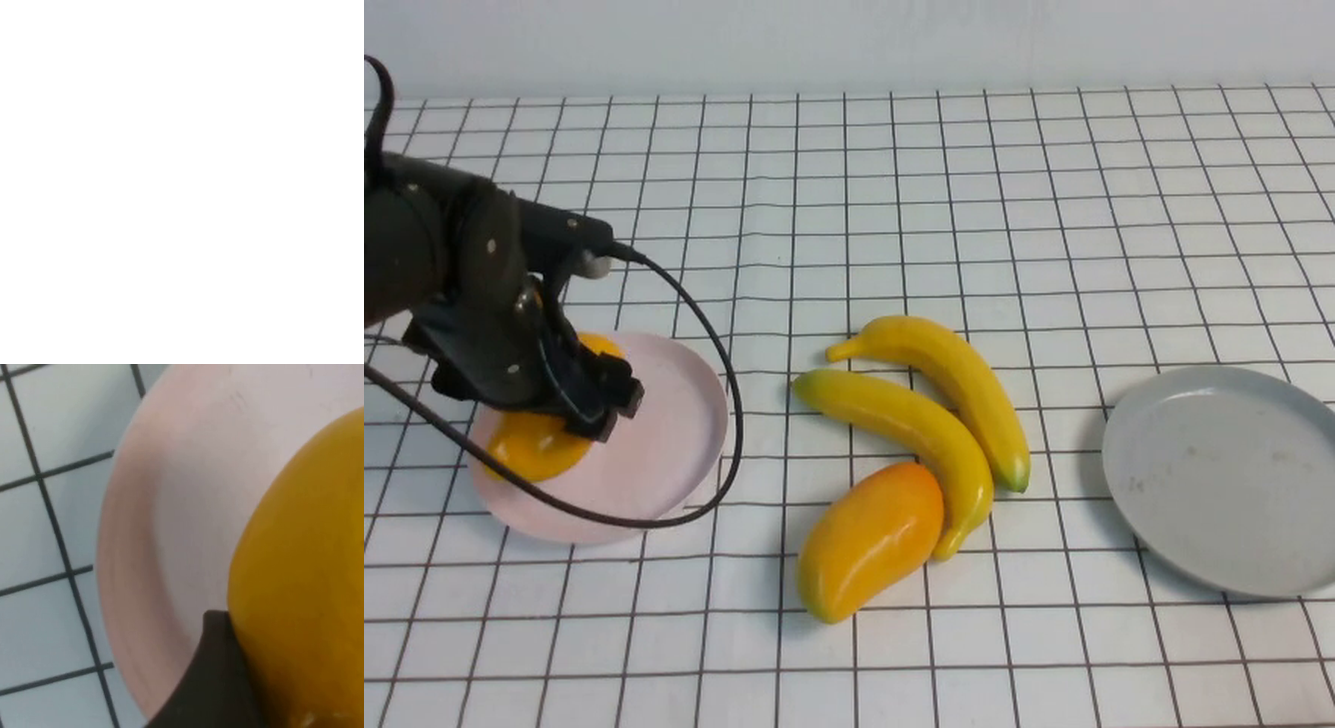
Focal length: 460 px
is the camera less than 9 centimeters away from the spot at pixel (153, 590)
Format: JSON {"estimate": false}
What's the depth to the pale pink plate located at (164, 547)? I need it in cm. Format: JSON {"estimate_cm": 18}
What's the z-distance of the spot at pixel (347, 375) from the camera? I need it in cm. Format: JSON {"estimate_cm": 17}
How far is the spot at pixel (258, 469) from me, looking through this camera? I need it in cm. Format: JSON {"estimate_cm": 17}
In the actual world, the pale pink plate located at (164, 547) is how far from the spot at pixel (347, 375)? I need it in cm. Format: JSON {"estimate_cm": 9}
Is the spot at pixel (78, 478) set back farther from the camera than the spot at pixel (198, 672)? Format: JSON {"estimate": true}
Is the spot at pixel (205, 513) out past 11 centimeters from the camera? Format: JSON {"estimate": true}
